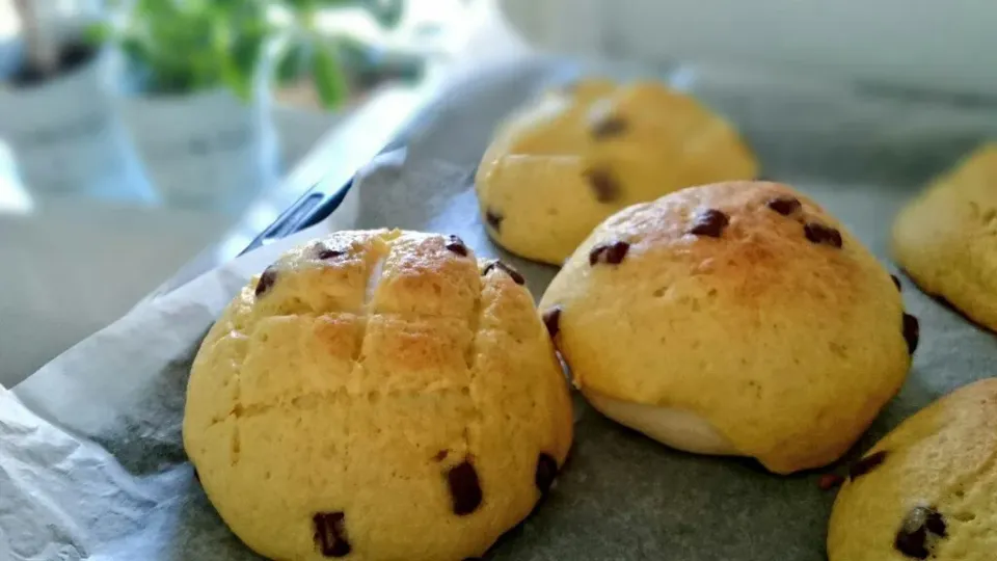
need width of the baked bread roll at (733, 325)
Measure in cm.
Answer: 9.3 cm
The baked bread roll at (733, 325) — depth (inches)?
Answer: 14.5 in
